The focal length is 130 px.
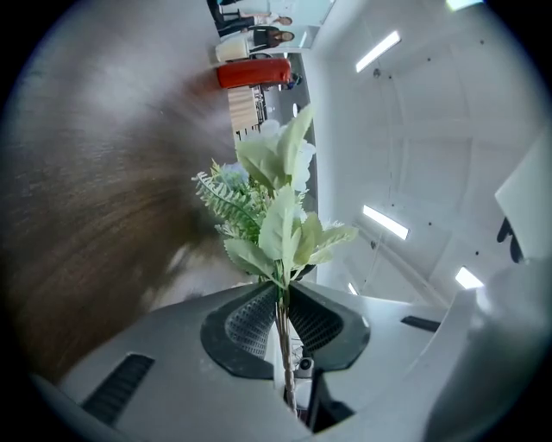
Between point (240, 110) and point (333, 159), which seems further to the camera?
point (333, 159)

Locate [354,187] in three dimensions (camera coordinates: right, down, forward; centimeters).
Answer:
(215.9, -86.9, 337.8)

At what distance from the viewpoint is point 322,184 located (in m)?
3.367

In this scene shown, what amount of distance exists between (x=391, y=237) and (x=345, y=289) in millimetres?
2928

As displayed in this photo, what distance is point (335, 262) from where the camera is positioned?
4.451m

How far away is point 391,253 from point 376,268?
729 mm

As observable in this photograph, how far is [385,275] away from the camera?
2.561 m

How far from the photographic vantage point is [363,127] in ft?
8.164

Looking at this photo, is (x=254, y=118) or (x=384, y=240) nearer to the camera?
(x=254, y=118)

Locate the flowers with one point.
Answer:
(274,203)

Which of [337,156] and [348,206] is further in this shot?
[348,206]

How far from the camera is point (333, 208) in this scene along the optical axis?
12.114ft

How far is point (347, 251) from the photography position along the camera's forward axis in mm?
4222

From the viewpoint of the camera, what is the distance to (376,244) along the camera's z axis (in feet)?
7.472

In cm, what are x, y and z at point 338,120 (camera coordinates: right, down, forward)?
(144.6, -239.3, 258.8)

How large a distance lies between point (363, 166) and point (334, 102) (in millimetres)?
1795

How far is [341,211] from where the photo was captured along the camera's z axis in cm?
372.7

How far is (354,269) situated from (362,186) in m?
2.716
